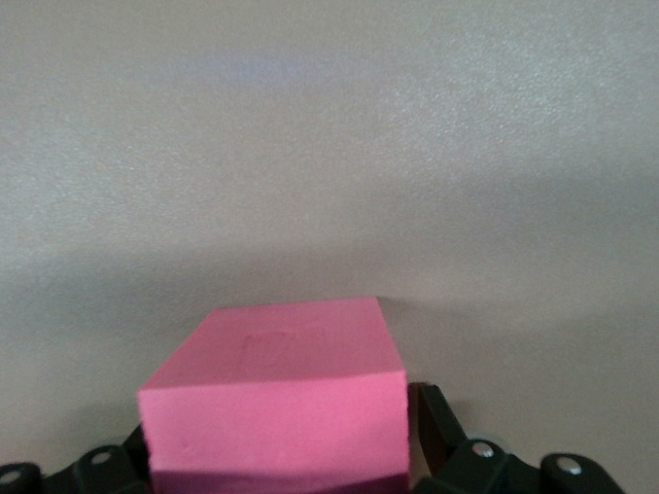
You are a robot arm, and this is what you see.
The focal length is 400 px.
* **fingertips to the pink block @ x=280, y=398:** 7.6 cm
